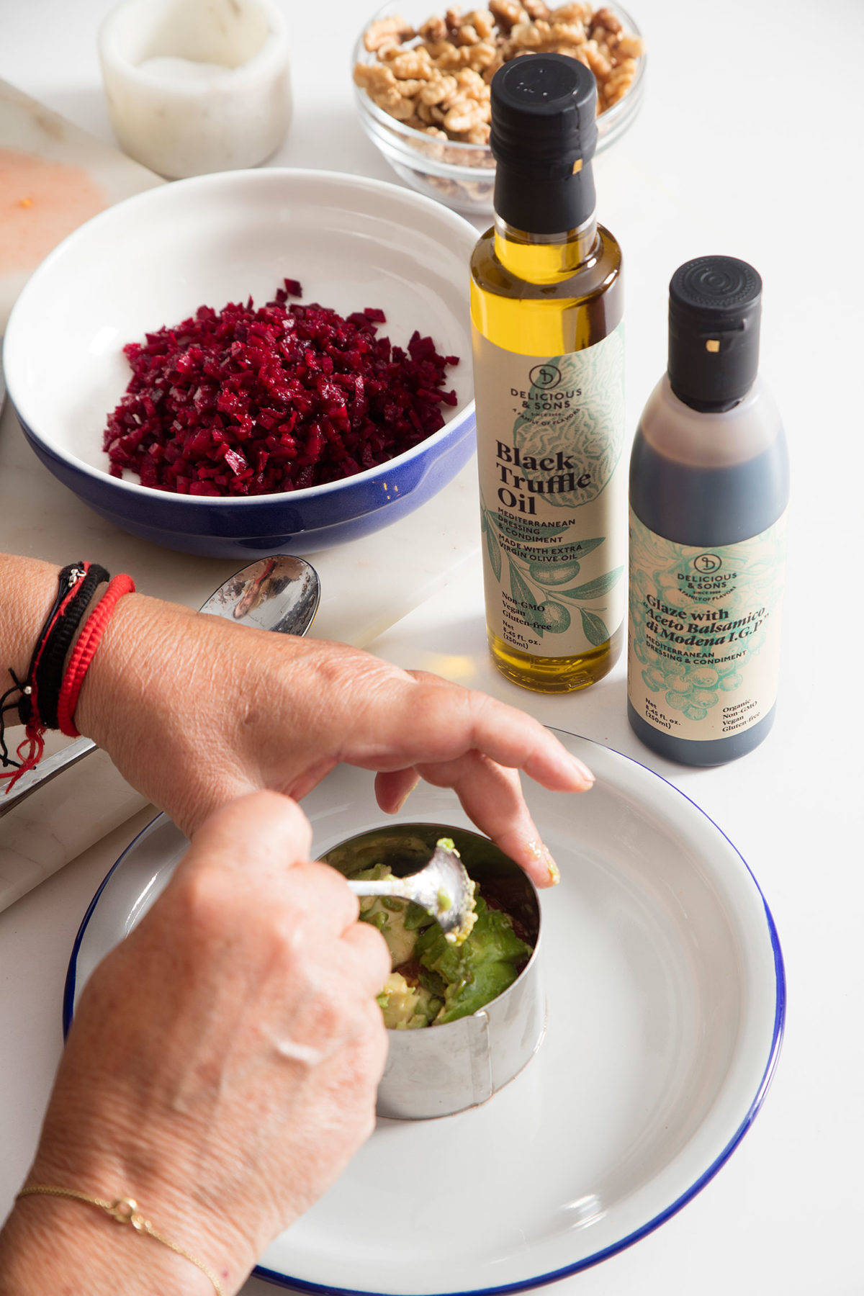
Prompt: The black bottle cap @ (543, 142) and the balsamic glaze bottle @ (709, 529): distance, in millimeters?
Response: about 137 millimetres

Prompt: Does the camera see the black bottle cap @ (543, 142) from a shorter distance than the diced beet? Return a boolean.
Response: true

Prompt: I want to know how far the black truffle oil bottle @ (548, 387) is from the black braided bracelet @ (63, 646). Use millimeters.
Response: about 198 millimetres

